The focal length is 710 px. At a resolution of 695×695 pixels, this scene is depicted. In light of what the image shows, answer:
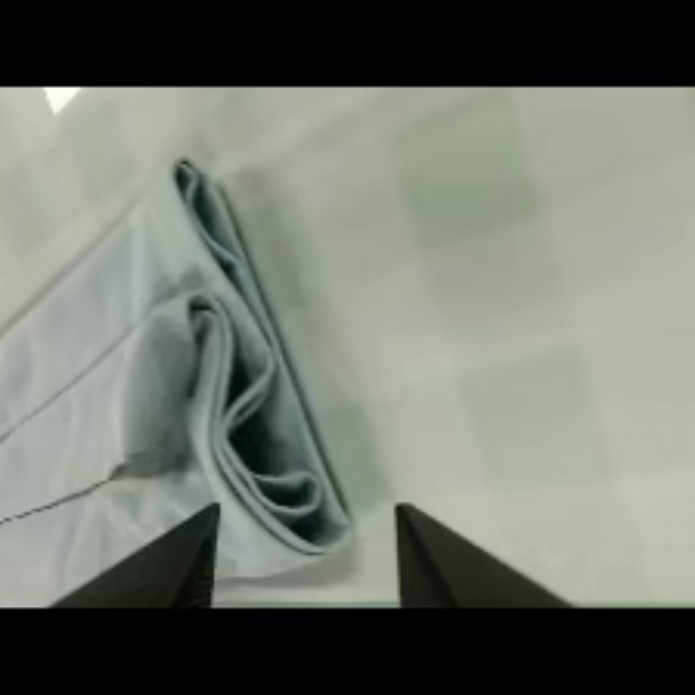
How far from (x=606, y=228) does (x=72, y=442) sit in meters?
0.30

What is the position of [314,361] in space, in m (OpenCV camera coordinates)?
(0.005, -0.009, 0.265)

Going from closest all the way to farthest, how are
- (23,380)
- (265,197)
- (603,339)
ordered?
(603,339) → (265,197) → (23,380)

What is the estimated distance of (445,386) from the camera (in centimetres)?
23.0

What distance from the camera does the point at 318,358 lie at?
0.26 metres

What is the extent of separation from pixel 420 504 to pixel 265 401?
7.2 centimetres

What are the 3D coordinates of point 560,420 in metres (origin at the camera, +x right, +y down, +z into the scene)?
(0.076, 0.010, 0.208)

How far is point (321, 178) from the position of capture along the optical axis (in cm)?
24.1

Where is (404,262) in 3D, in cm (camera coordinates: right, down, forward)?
(3.3, -4.0, 22.8)

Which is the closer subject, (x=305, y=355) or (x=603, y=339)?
(x=603, y=339)

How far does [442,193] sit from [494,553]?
11.8 centimetres

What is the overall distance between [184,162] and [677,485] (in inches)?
7.99

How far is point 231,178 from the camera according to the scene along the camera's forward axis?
0.27 m

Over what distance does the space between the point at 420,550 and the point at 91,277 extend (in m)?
0.23

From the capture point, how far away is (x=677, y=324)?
182mm

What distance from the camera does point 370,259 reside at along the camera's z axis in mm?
236

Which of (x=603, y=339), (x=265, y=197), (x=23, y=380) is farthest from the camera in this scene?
(x=23, y=380)

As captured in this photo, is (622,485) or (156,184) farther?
(156,184)

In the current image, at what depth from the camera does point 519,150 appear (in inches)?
7.70

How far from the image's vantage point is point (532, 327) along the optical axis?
0.21 m

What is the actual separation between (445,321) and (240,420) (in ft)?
0.31

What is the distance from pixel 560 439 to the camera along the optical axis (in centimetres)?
21.0
